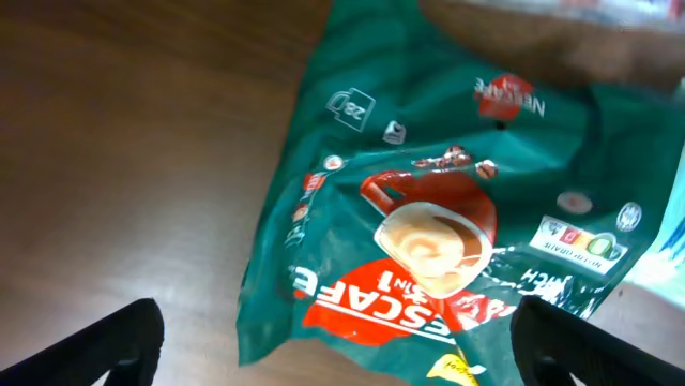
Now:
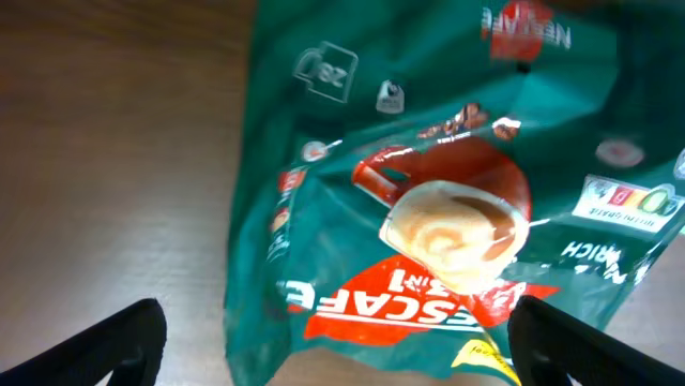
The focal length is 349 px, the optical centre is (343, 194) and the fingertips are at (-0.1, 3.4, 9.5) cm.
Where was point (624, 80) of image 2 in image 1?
[588, 147]
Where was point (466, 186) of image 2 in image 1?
[447, 209]
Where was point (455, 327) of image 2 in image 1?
[431, 335]
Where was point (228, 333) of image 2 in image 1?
[242, 304]
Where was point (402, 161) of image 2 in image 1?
[400, 183]
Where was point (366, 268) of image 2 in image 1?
[361, 265]
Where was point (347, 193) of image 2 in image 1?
[354, 201]
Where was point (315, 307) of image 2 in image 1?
[316, 294]
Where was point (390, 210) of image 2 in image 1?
[384, 218]
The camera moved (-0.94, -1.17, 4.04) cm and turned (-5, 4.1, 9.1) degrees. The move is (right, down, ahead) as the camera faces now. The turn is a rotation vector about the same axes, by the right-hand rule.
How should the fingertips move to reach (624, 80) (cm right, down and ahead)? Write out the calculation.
Same point in image 1: (588, 147)
Lens distortion: small
Without the rotation = (588, 147) rotated by (5, -4.1, -9.1) degrees = (545, 83)
Parallax in x = 545 - 624 = -79 px
Pixels from centre = 545 - 343 = 202 px
Depth = (focal length * move right - pixels from centre * move ahead) / parallax = (349 * (-0.94) - 202 * 4.04) / (-79) = (-328.06 - 816.08) / (-79) = -1144.14 / (-79) = 14.5 cm
Right of the camera ~ 11.9 cm
Down from the camera ~ -4.7 cm
From the fingertips = (right, down, depth) - fingertips = (11.9, -4.7, 14.5) - (-0.1, 3.4, 9.5) = (12.0, -8.1, 5.0) cm
Is that point where the fingertips would close? no
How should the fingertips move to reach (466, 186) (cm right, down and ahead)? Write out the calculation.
Same point in image 1: (447, 209)
Lens distortion: small
Without the rotation = (447, 209) rotated by (5, -4.1, -9.1) degrees = (419, 164)
Parallax in x = 419 - 466 = -47 px
Pixels from centre = 419 - 343 = 76 px
Depth = (focal length * move right - pixels from centre * move ahead) / parallax = (349 * (-0.94) - 76 * 4.04) / (-47) = (-328.06 - 307.04) / (-47) = -635.1 / (-47) = 13.5 cm
Right of the camera = (x - centre x) * depth / focal length = (466 - 343) * 13.5 / 349 = 4.8 cm
Down from the camera = (y - centre y) * depth / focal length = (186 - 194) * 13.5 / 349 = -0.3 cm
From the fingertips = (right, down, depth) - fingertips = (4.8, -0.3, 13.5) - (-0.1, 3.4, 9.5) = (4.9, -3.7, 4.0) cm
Is that point where the fingertips would close? no
